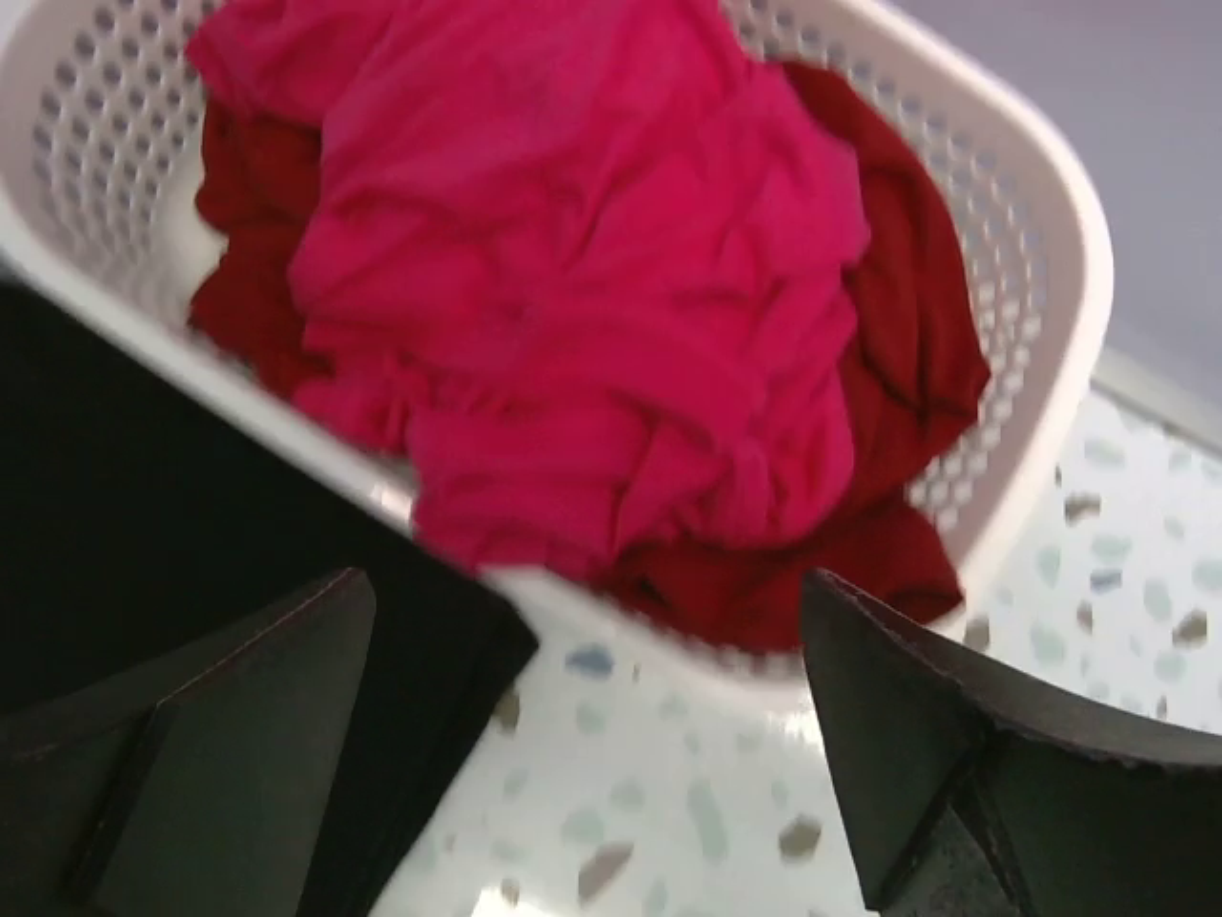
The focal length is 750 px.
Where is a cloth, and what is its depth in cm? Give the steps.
Position in the image: (587, 228)
Edge pixels: (293, 289), (842, 289)
Apparent size = 842 − 293 = 549 px
True size ≈ 18.4 cm
Distance from the camera = focal length × true size ÷ apparent size = 750 × 18.4 ÷ 549 = 25.1 cm
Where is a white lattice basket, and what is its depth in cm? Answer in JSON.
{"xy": [104, 230], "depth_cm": 25.9}
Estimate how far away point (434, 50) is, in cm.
25.3
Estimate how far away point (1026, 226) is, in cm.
27.3
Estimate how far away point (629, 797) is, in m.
0.29
